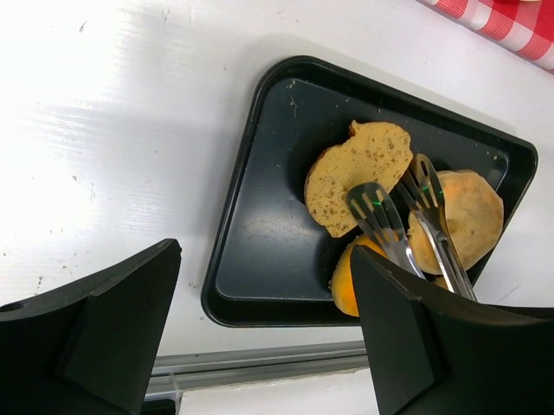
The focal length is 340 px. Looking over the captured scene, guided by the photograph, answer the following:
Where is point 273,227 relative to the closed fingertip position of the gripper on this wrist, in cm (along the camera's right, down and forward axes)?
(0.3, -0.1, 16.3)

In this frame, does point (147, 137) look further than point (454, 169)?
No

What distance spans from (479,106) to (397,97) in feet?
0.409

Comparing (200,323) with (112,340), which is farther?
(200,323)

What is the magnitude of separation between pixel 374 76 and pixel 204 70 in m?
0.142

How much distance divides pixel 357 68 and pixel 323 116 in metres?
0.047

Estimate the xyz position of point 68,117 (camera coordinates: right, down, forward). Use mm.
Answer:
(-136, -61, 220)

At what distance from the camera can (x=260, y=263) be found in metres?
0.324

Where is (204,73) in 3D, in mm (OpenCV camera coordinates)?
(-51, -96, 239)

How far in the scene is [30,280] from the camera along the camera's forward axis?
25.4 cm

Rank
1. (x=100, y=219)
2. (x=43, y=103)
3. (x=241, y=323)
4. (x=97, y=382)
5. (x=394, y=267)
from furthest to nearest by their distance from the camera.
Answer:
(x=241, y=323)
(x=100, y=219)
(x=43, y=103)
(x=394, y=267)
(x=97, y=382)

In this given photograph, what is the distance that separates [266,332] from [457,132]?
287 mm

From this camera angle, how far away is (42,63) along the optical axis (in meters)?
0.204

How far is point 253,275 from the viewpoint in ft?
1.071

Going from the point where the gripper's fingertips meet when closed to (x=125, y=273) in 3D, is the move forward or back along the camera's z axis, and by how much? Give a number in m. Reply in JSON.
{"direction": "back", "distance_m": 0.049}

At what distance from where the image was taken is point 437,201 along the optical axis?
1.014 ft

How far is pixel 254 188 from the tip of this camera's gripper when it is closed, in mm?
144

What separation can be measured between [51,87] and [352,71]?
0.217 meters

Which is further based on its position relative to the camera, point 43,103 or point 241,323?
point 241,323

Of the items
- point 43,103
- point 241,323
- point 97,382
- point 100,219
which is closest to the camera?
point 97,382

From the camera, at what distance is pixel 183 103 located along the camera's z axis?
242 millimetres

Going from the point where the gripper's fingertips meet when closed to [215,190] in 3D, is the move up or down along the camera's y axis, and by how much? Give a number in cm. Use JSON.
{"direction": "up", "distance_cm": 3.3}

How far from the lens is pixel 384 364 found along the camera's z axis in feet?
0.339

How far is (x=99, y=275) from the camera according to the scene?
3.90 inches

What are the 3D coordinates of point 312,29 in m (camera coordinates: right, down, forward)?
(0.027, -0.135, 0.252)

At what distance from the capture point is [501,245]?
17.90 inches

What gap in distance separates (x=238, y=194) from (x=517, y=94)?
0.310m
